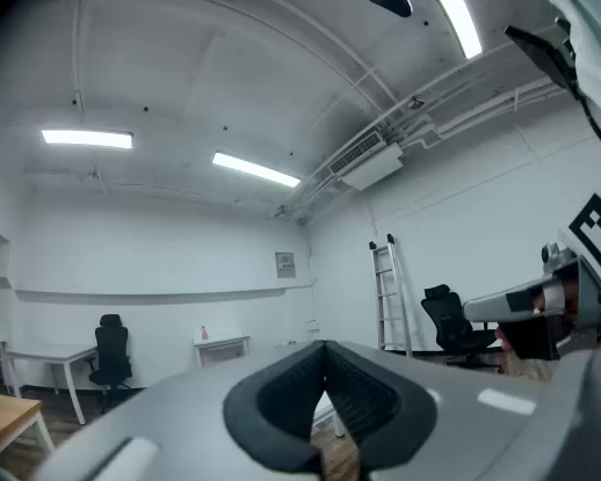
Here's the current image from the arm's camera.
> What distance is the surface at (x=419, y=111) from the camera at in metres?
1.59 metres
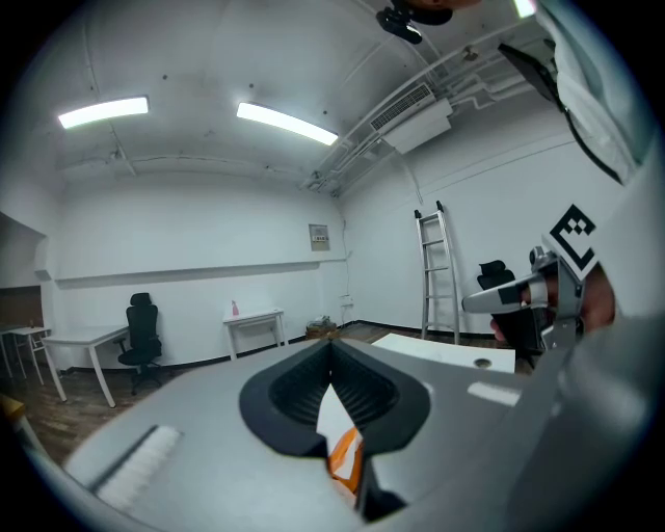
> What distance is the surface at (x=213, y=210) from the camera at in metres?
1.86 metres
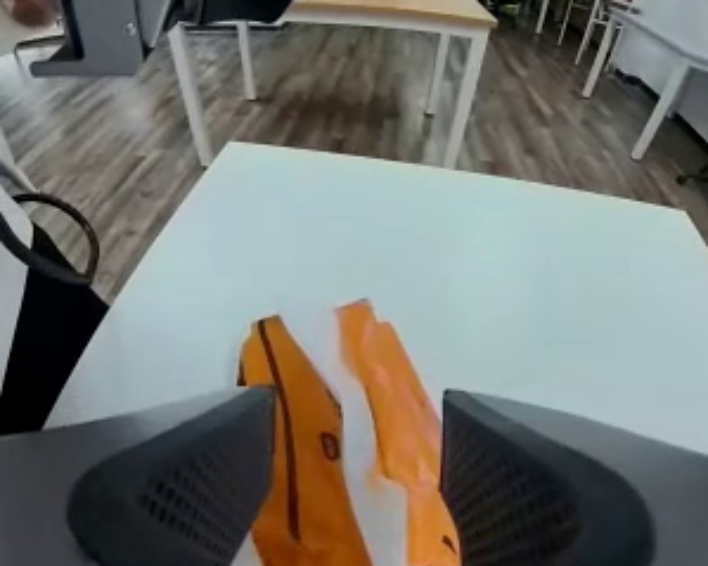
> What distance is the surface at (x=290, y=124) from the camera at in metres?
1.71 metres
